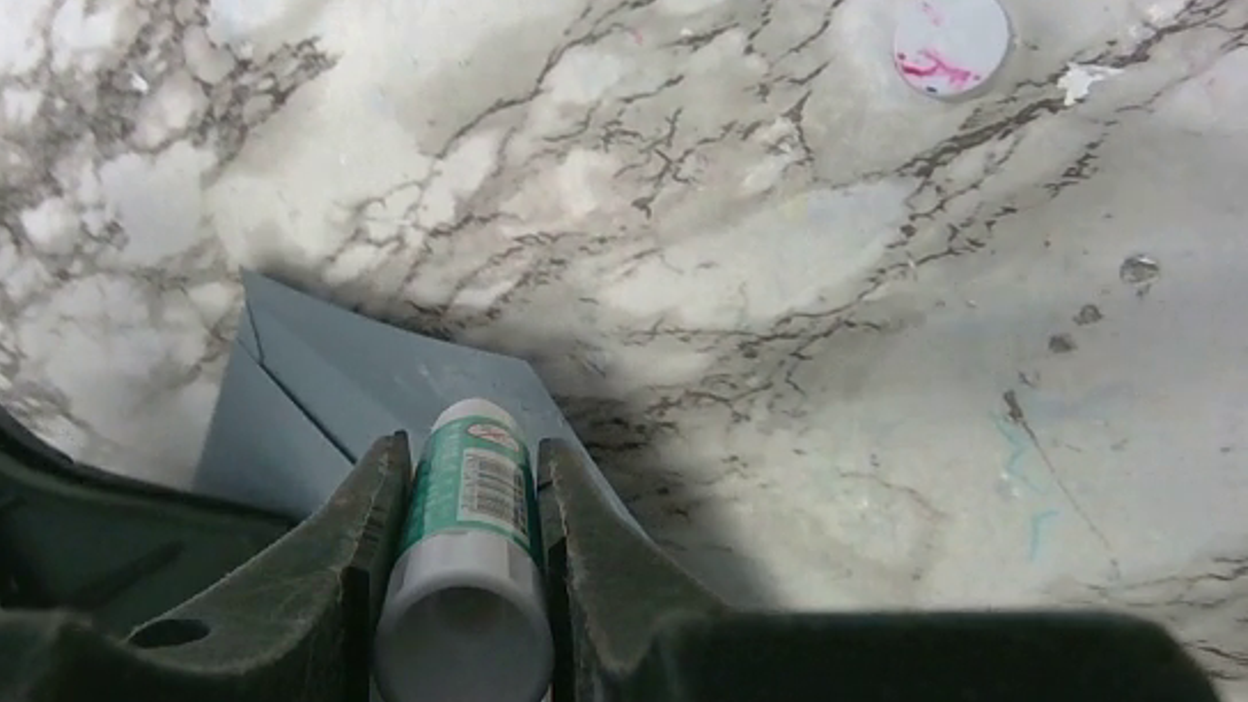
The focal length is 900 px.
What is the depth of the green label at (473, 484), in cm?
13.1
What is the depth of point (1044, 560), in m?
0.190
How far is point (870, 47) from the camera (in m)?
0.188
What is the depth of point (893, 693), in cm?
3.2
